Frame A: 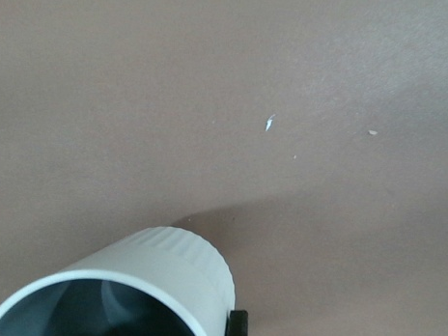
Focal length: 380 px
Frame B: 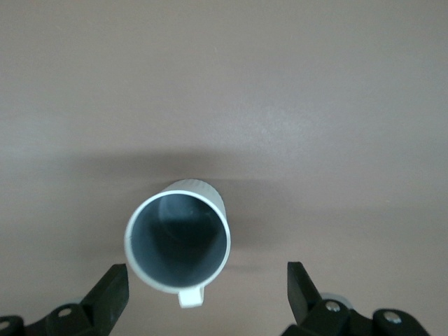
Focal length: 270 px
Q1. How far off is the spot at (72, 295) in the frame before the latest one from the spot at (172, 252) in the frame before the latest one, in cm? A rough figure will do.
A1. 5 centimetres

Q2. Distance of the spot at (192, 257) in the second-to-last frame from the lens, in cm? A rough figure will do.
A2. 17 centimetres

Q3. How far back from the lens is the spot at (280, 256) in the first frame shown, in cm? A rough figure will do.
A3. 23 centimetres

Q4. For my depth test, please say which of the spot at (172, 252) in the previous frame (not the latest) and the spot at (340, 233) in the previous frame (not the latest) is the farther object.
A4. the spot at (340, 233) in the previous frame (not the latest)

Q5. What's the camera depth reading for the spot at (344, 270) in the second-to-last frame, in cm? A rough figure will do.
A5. 23 centimetres

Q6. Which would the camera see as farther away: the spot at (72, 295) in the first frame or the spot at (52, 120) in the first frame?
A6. the spot at (52, 120) in the first frame

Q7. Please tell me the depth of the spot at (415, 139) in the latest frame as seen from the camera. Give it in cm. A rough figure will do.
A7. 30 centimetres

